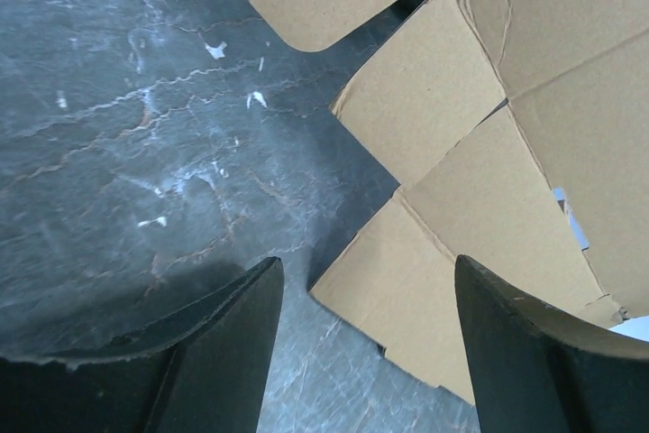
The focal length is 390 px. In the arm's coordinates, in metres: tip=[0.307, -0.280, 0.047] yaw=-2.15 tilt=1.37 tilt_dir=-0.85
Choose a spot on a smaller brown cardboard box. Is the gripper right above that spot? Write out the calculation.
Smaller brown cardboard box: at (620, 74)
Where the gripper would land: (297, 279)
Gap right in the picture ≈ 0.048 m
Gap up in the picture ≈ 0.074 m
Picture right, in the arm's axes = (cos(yaw), sin(yaw)) = (cos(-2.15), sin(-2.15)) = (-0.547, -0.837)
Picture up, in the arm's axes = (-sin(yaw), cos(yaw)) = (0.837, -0.547)
Move = gap right * picture right + gap up * picture up = 0.048 * (-0.547, -0.837) + 0.074 * (0.837, -0.547) = (0.036, -0.081) m
New position = tip + move = (0.307, -0.280) + (0.036, -0.081) = (0.343, -0.361) m
Distance to move = sqrt(0.036^2 + (-0.081)^2) = 0.089 m
Lined up (within 0.02 m)? 0.089 >= 0.02, so no
